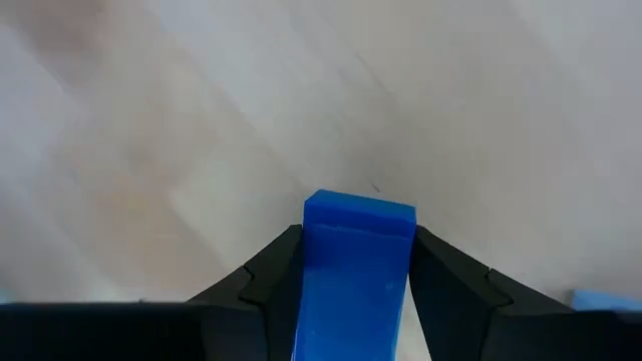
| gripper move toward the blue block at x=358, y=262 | right: 0.0cm, then down: 0.1cm, then back: 1.2cm |
